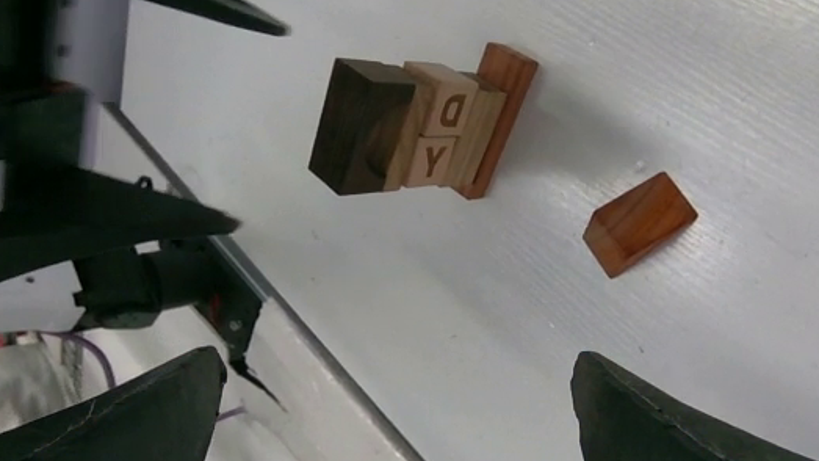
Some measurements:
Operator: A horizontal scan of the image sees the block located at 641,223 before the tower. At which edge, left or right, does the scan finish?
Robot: left
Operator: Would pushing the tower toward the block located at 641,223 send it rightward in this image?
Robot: yes
